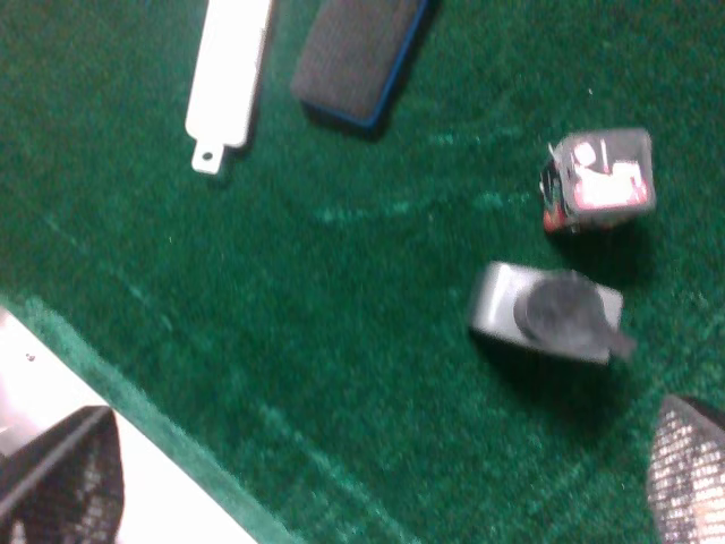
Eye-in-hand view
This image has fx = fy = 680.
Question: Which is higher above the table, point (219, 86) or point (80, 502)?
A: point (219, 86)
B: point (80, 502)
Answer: B: point (80, 502)

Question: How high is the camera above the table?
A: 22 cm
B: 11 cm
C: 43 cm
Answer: C: 43 cm

